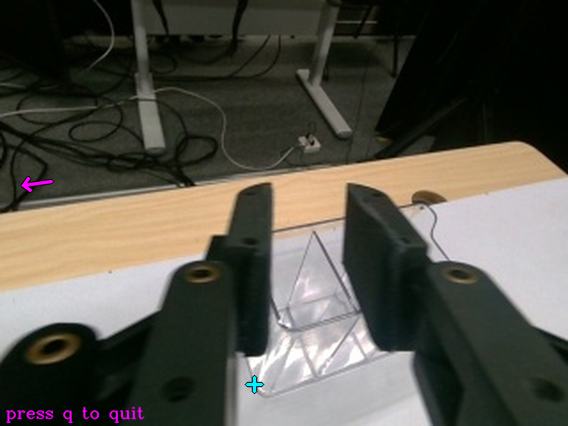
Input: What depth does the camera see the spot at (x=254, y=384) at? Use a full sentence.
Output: The spot at (x=254, y=384) has a depth from the camera of 10.3 in.
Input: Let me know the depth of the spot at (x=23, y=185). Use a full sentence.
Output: The spot at (x=23, y=185) sits 46.0 in from the camera.
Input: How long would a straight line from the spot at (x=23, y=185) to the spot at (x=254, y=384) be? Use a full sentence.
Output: From the spot at (x=23, y=185) to the spot at (x=254, y=384) it is 47.6 in.
